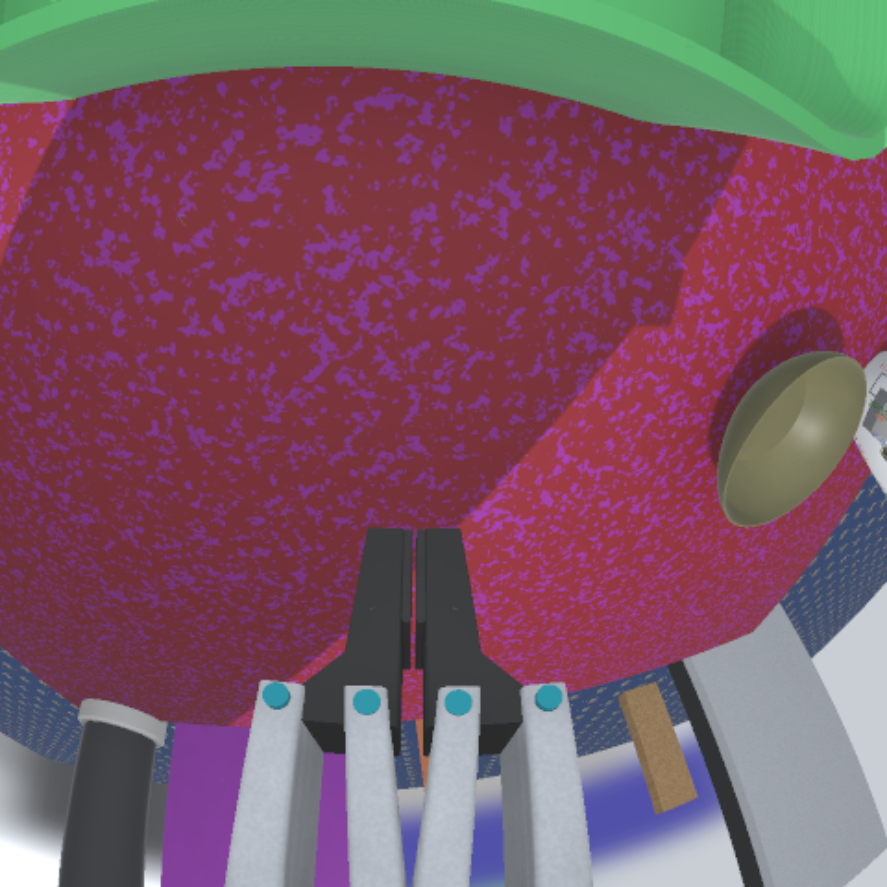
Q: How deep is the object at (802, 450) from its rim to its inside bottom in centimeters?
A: about 2.6 centimeters
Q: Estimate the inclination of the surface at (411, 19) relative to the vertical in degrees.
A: about 0 degrees
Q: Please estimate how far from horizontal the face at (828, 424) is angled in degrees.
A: about 52 degrees
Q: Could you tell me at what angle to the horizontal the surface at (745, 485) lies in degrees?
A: about 45 degrees
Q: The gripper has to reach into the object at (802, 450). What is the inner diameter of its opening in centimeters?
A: about 9.2 centimeters
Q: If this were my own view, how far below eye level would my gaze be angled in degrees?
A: about 51 degrees
